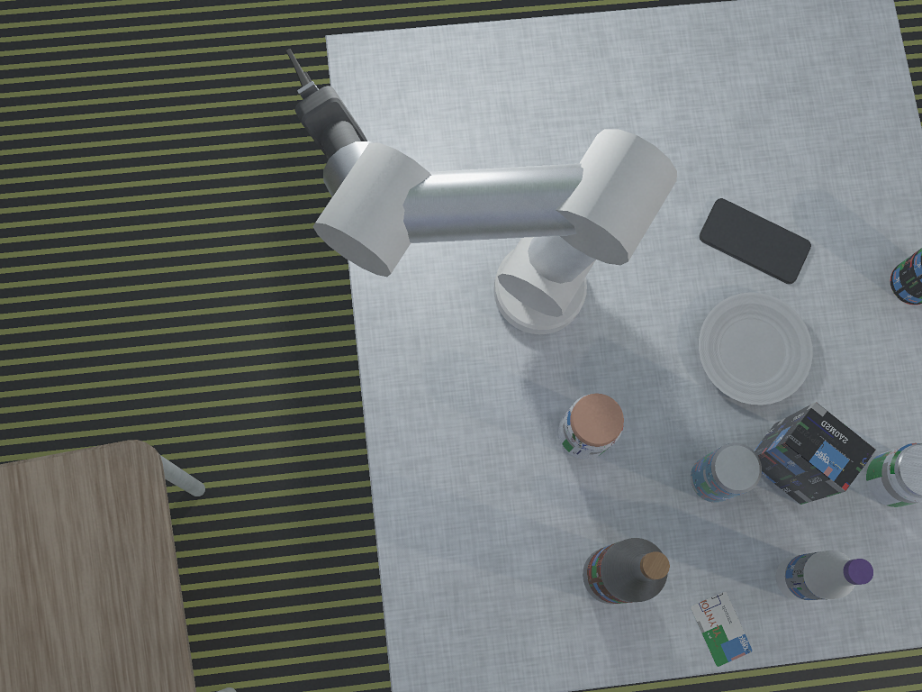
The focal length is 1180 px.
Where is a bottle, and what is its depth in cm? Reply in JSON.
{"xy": [626, 571], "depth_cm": 137.8}
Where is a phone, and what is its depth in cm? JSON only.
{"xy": [754, 241], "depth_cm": 170.9}
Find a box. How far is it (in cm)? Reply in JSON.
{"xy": [812, 454], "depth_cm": 147.5}
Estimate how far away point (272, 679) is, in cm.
214.9
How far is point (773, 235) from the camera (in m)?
1.713
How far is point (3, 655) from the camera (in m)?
1.699
